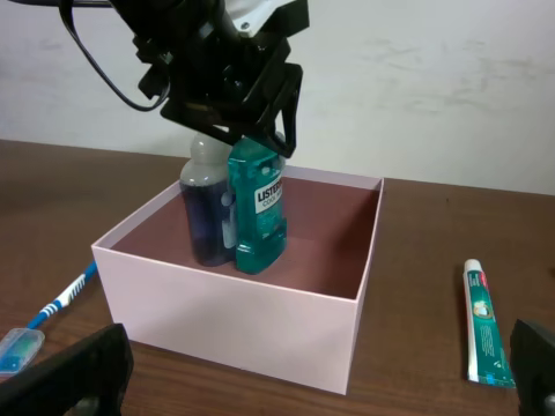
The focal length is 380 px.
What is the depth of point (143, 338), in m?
0.30
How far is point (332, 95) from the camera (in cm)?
57.9
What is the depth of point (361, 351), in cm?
30.9
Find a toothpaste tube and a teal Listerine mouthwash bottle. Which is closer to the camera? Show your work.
Toothpaste tube: at (490, 371), depth ≈ 28.4 cm
Teal Listerine mouthwash bottle: at (253, 162), depth ≈ 33.0 cm
Depths: 28.4 < 33.0
Answer: toothpaste tube
